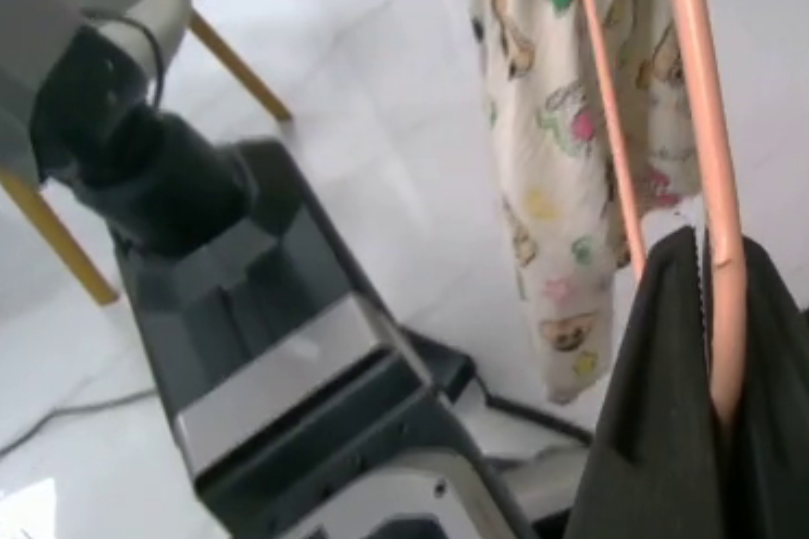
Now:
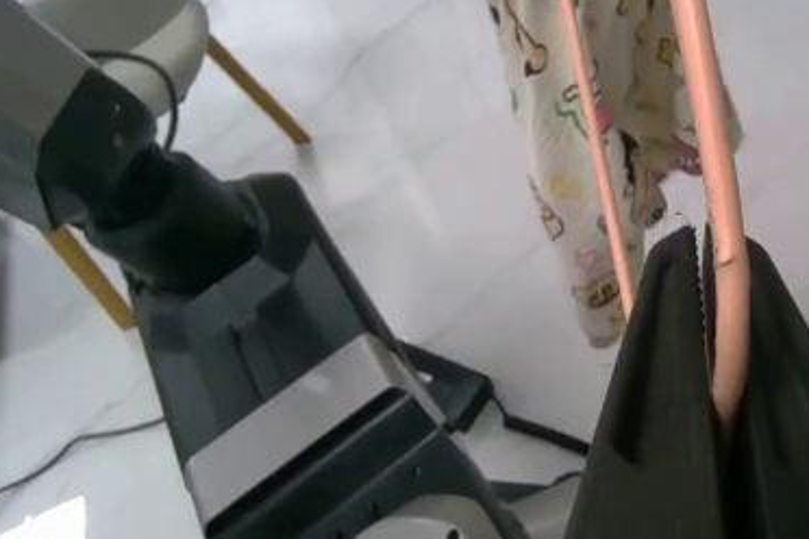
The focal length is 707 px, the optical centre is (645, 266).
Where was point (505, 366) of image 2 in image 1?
[488, 346]
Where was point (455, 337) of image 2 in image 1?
[438, 317]
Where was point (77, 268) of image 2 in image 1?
[52, 240]
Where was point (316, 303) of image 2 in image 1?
[305, 265]
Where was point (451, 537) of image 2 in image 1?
[438, 489]
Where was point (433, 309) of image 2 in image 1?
[416, 289]
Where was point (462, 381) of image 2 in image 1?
[445, 358]
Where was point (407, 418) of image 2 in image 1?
[395, 377]
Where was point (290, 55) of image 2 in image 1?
[273, 33]
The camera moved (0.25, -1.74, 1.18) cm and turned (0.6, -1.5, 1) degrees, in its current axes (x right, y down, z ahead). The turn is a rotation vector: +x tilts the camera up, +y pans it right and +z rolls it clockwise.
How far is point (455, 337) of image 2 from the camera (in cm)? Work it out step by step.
Match in image 1: (438, 317)
Lens distortion: small
Corrected for the turn = (438, 317) rotated by (-0.6, 1.5, -1) degrees = (459, 327)
Disparity in y = 327 - 337 = -10 px
Pixels from centre = 327 - 266 = 61 px
Depth = (focal length · move down - pixels from centre · move ahead) / disparity = (707 · (-1.74) - 61 · 1.18) / (-10) = (-1230.18 - 71.98) / (-10) = -1302.16 / (-10) = 130.2 cm
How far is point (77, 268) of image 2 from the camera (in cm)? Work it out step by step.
Match in image 1: (52, 240)
Lens distortion: too large to triangulate
Depth ≈ 133.3 cm
